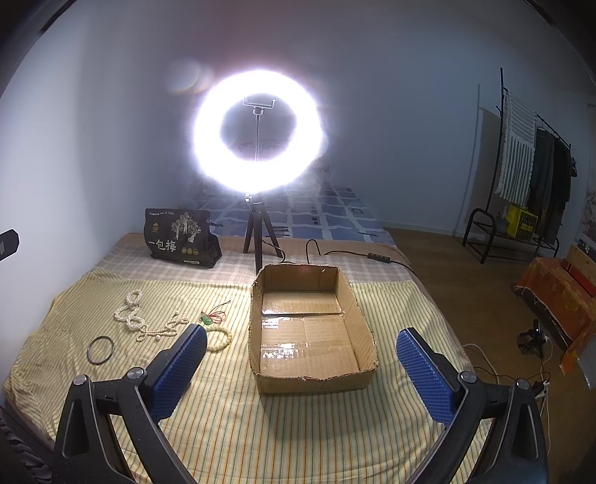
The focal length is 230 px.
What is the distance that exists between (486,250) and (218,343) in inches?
75.10

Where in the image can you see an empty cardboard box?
[311, 327]

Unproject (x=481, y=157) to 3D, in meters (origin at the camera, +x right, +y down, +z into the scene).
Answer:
(1.706, -0.955, 1.497)

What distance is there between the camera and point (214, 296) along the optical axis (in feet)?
1.52

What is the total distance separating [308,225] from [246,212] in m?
0.30

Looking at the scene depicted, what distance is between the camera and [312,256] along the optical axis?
0.65 metres

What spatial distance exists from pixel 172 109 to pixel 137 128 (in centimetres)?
29.4

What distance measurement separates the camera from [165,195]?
0.93 metres

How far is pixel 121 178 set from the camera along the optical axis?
1.979 ft

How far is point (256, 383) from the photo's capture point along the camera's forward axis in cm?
25.9

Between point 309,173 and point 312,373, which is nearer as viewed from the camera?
point 312,373

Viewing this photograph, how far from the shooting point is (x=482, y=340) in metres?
0.77

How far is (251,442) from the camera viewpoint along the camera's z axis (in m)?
0.22

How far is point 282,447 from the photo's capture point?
0.21 m

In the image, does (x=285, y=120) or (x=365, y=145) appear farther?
(x=365, y=145)

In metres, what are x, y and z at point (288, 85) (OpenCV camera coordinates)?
(-0.024, -0.365, 0.380)

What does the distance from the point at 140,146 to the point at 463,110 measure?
2339 mm

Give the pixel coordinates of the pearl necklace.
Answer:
(129, 314)

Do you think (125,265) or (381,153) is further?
(381,153)
